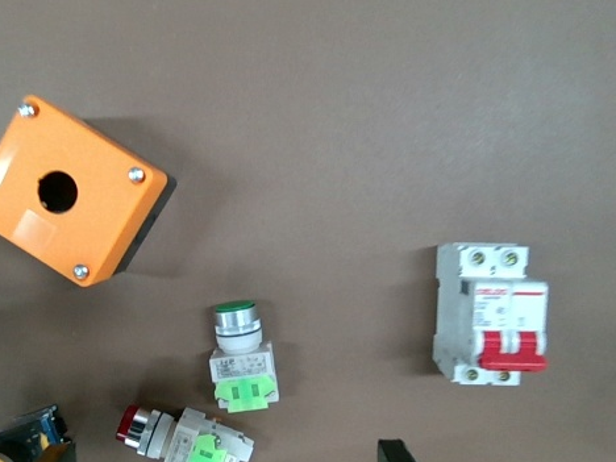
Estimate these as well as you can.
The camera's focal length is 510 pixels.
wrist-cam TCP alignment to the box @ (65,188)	0.09 metres to the left, 0.09 metres up
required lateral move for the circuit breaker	right
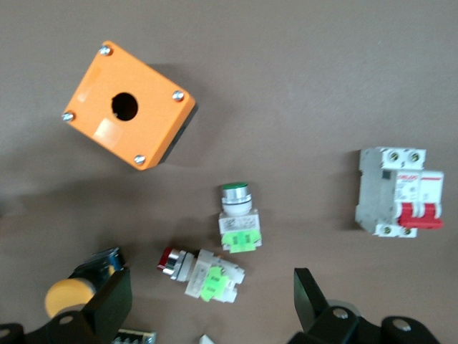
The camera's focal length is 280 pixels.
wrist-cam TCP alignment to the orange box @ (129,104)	0.07 metres to the left, 0.11 metres up
